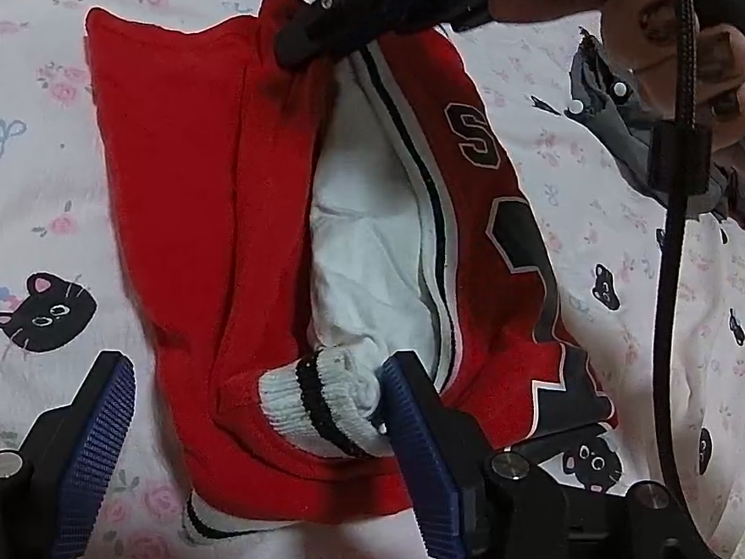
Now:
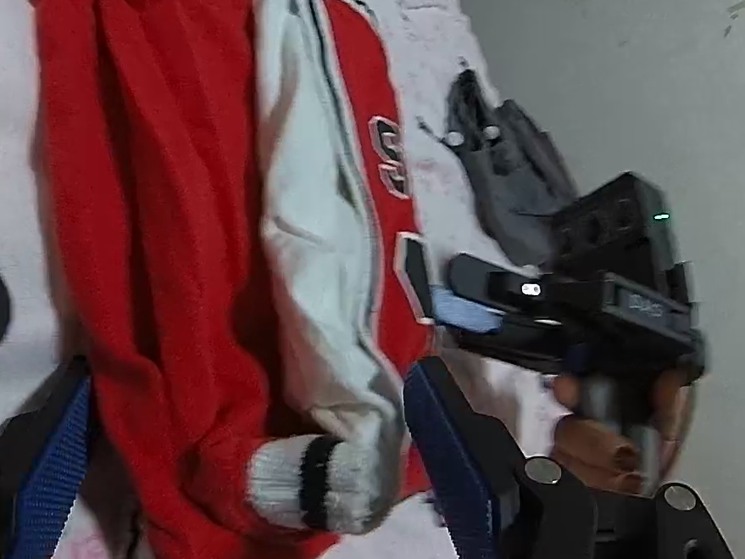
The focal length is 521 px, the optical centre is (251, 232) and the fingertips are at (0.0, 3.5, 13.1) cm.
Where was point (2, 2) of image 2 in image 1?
[67, 109]
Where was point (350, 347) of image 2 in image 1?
[370, 295]
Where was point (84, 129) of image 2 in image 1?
[134, 179]
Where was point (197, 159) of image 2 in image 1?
[223, 181]
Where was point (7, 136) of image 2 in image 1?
[88, 200]
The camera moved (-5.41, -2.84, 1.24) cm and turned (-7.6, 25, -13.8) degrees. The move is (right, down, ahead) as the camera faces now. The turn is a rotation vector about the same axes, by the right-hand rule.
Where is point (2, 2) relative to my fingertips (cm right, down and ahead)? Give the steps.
Same point in image 1: (67, 109)
Lens distortion: too large to triangulate
Estimated depth: about 12.0 cm
Right of the camera: about -6.8 cm
Down from the camera: about -6.3 cm
Offset = (right, down, depth) - fingertips = (-6.8, -6.3, 12.0) - (0.0, 3.5, 13.1) = (-6.8, -9.8, -1.1) cm
Would closing now pinch that exact spot? no
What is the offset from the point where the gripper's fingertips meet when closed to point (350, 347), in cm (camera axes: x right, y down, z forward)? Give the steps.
Same point in image 1: (370, 295)
Lens distortion: small
With the camera's turn undone = (370, 295) rotated by (7.6, -25, 13.8) degrees = (131, 224)
Disparity in x = 131 - 350 = -219 px
Pixels from centre = 131 - 251 = -120 px
Depth = (focal length * move right - pixels from centre * move ahead) / disparity = (521 * (-5.41) - (-120) * 1.24) / (-219) = (-2818.61 - (-148.8)) / (-219) = -2669.81 / (-219) = 12.2 cm
Right of the camera = (x - centre x) * depth / focal length = (350 - 251) * 12.2 / 521 = 2.3 cm
Down from the camera = (y - centre y) * depth / focal length = (347 - 232) * 12.2 / 521 = 2.7 cm
Offset = (right, down, depth) - fingertips = (2.3, 2.7, 12.2) - (0.0, 3.5, 13.1) = (2.3, -0.8, -0.9) cm
Would closing now pinch that exact spot? maybe
